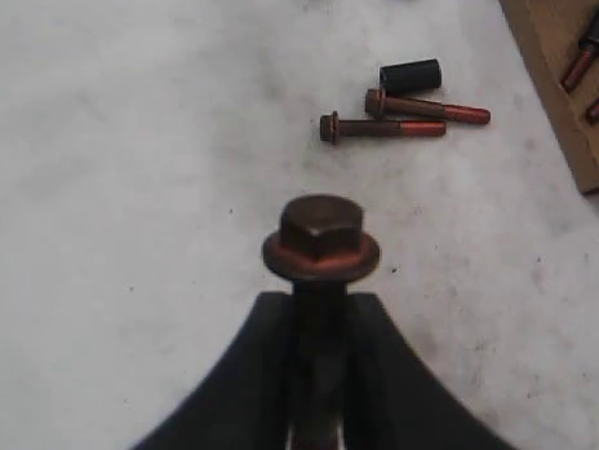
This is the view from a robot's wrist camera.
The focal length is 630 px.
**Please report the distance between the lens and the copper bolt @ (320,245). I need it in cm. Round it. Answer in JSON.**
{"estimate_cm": 10}

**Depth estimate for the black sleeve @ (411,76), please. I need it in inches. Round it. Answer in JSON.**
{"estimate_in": 14}

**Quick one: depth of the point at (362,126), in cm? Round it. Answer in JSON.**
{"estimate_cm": 36}

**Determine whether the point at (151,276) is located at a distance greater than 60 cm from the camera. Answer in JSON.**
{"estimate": false}

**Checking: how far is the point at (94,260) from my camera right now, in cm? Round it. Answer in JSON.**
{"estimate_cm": 37}

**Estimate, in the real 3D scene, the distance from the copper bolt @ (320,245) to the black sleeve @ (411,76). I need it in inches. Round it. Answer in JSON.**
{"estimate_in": 11}

